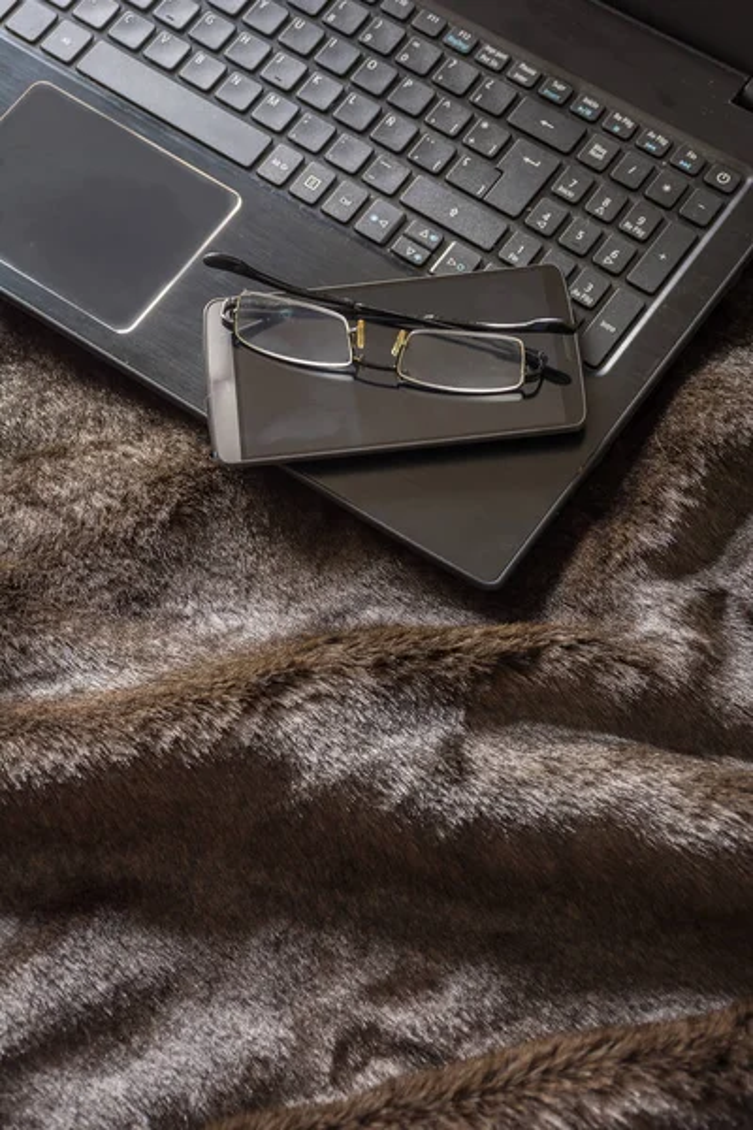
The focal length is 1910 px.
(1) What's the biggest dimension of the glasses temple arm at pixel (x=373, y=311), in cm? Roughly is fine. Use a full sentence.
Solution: The physical length of the glasses temple arm at pixel (x=373, y=311) comes to roughly 15 cm.
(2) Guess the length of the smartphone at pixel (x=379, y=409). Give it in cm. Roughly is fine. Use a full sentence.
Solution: The object referred to as the smartphone at pixel (x=379, y=409) is roughly 14 cm long.
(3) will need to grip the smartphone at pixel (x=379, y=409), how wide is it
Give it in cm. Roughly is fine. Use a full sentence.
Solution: From the image, the width of the smartphone at pixel (x=379, y=409) is estimated at 6 cm.
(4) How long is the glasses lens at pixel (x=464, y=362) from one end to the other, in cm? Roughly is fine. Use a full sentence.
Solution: At full length, the glasses lens at pixel (x=464, y=362) measures close to 5 cm.
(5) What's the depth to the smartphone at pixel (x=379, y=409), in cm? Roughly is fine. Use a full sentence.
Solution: The smartphone at pixel (x=379, y=409) has a depth from the camera of 73 cm.
